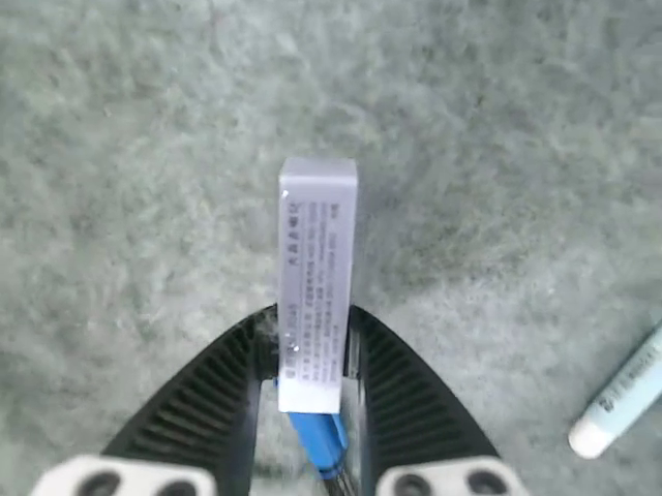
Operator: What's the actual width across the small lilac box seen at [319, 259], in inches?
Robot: 0.7 inches
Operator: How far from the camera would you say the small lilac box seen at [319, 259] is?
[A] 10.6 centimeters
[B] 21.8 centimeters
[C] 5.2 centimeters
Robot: [A] 10.6 centimeters
